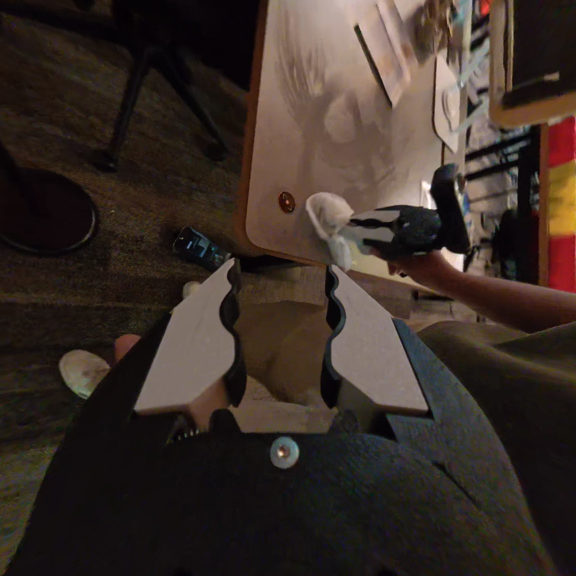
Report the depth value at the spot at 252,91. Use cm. 34.7
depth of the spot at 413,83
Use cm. 59.4
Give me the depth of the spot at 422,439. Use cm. 5.6
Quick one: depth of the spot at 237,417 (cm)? 24.1
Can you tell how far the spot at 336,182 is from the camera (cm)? 42.6
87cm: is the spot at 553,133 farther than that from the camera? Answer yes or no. Yes.
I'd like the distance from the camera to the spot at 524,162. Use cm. 152.8
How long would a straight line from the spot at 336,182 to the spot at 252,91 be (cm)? 18.4
